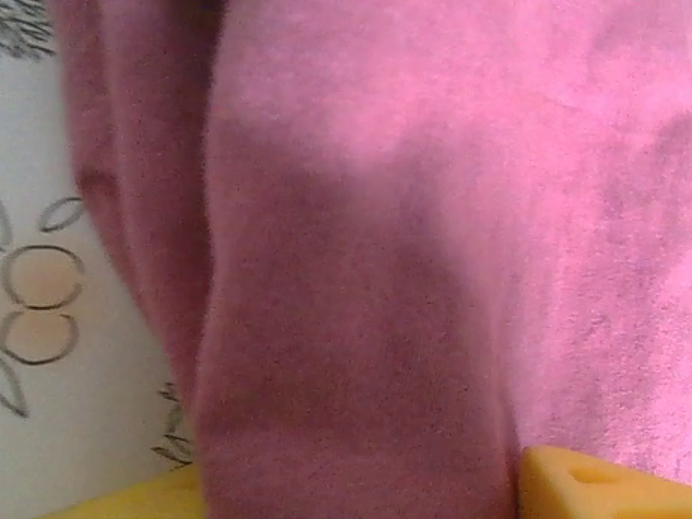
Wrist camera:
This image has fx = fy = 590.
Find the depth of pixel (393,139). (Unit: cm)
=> 7.8 cm
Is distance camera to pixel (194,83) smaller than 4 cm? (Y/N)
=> N
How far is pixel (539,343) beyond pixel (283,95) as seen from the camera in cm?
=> 4.2 cm
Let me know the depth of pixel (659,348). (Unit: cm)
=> 12.6 cm
